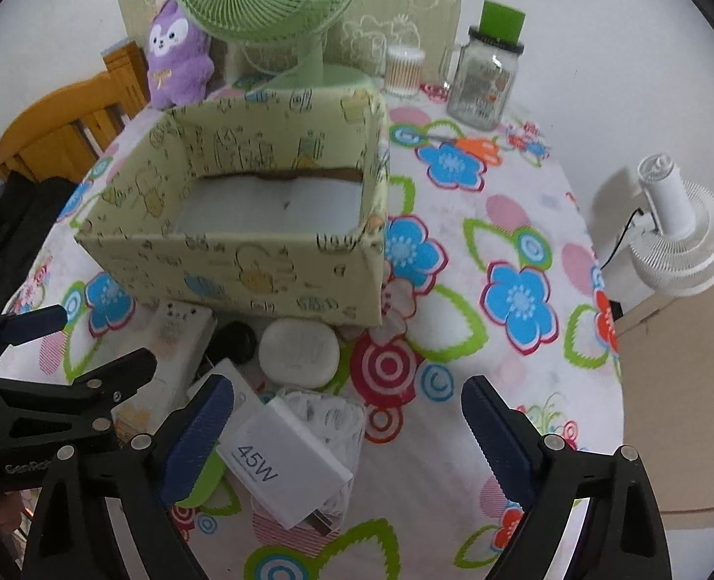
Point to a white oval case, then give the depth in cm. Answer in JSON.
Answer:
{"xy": [299, 352], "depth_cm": 18.8}

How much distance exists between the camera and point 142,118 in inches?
14.63

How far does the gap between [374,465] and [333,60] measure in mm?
552

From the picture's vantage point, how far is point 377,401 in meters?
0.19

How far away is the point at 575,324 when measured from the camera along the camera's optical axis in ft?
0.73

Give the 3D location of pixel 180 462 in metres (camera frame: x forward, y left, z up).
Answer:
(0.062, 0.048, -0.047)

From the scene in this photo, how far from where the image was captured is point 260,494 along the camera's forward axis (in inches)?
4.48

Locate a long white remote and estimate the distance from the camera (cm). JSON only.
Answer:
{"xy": [177, 346], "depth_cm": 16.9}

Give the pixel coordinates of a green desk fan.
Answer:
(270,4)

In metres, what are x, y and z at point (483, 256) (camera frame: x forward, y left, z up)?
(0.248, -0.111, 0.030)

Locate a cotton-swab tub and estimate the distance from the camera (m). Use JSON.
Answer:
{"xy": [403, 70], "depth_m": 0.342}

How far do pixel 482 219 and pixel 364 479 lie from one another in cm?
24.4

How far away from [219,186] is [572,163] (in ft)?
2.19

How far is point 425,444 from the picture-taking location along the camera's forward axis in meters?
0.18

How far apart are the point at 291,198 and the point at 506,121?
1.180 ft

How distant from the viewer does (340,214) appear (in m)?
0.25

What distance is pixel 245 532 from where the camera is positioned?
14.3 centimetres

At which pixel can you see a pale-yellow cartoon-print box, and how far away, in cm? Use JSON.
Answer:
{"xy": [232, 264], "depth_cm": 14.0}

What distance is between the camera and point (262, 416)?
5.18 inches

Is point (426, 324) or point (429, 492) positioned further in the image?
point (426, 324)

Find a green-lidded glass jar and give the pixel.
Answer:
(487, 73)

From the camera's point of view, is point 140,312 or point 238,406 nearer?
point 238,406
